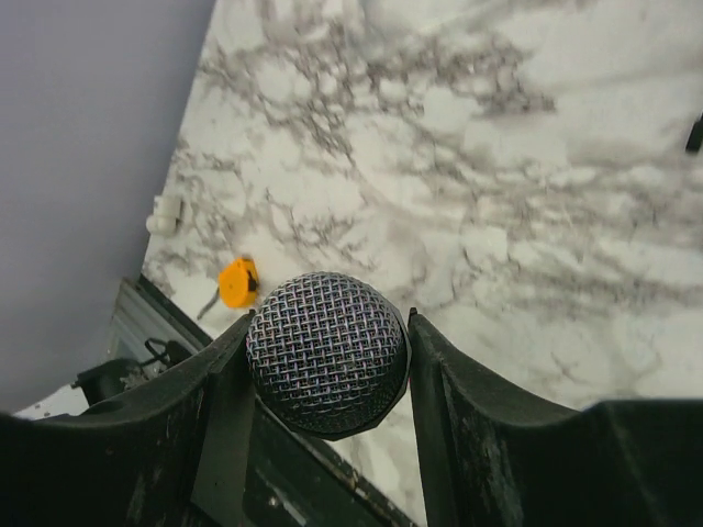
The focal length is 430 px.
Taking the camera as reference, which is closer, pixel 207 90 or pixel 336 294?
pixel 336 294

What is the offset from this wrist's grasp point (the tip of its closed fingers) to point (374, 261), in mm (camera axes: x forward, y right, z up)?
(289, 26, 24)

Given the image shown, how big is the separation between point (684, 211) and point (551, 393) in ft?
0.519

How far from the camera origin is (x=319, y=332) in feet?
0.402

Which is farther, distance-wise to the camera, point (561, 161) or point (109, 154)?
point (109, 154)

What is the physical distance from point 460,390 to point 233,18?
0.681 meters

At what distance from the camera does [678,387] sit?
0.283 metres

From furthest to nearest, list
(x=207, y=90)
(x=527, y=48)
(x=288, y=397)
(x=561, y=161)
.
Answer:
(x=207, y=90)
(x=527, y=48)
(x=561, y=161)
(x=288, y=397)

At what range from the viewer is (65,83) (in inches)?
23.09

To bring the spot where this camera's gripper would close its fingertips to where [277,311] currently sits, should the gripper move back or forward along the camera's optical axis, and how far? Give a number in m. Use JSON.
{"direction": "back", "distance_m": 0.019}

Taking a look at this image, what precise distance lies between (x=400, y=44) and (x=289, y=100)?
6.29 inches

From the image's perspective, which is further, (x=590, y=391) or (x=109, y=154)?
(x=109, y=154)

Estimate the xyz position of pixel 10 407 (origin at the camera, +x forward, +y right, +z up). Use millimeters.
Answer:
(700, -565, -233)

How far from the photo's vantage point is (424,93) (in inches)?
16.37

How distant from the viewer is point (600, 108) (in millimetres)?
322

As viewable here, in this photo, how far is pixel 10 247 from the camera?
0.612 metres

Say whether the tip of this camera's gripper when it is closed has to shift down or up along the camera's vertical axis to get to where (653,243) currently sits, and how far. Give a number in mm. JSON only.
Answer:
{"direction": "up", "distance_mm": 35}

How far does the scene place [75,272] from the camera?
0.689 meters

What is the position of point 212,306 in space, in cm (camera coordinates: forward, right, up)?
(59.7, -19.7, -5.7)

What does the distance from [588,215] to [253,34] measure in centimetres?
49.5

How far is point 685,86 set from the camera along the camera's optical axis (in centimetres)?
29.1

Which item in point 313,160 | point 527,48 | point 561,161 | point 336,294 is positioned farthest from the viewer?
point 313,160

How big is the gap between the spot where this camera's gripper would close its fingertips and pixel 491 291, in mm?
246

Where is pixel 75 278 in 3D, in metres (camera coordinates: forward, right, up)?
(0.692, -0.453, -0.020)

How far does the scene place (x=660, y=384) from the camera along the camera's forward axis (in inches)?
11.36

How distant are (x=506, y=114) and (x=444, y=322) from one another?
0.187 meters

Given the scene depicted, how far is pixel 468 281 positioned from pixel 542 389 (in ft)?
0.341
